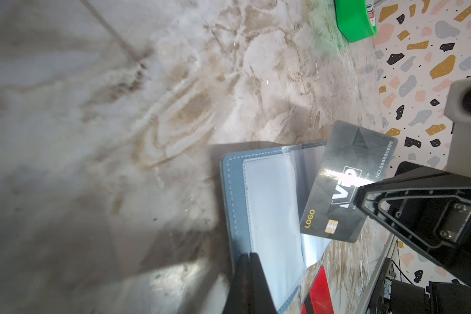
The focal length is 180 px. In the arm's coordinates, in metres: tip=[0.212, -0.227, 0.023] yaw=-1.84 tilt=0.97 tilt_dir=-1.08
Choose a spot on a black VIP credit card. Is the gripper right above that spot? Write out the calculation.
Black VIP credit card: pixel (348, 184)
Going straight down, the gripper lands at: (233, 257)
Error right in the image: about 0.079 m
Error up in the image: about 0.040 m
Image right, in the arm's axes = (cos(yaw), sin(yaw)) = (cos(-1.84), sin(-1.84)) = (-0.266, -0.964)
Image up, in the arm's axes = (-sin(yaw), cos(yaw)) = (0.964, -0.266)
Move = error right * image right + error up * image up = 0.079 * (-0.266, -0.964) + 0.040 * (0.964, -0.266) = (0.018, -0.087) m
Target = tip + move = (0.212, -0.227) + (0.018, -0.087) = (0.230, -0.314) m
Length of the move = sqrt(0.018^2 + (-0.087)^2) = 0.089 m
Lined up (within 0.02 m)? 0.089 >= 0.02, so no
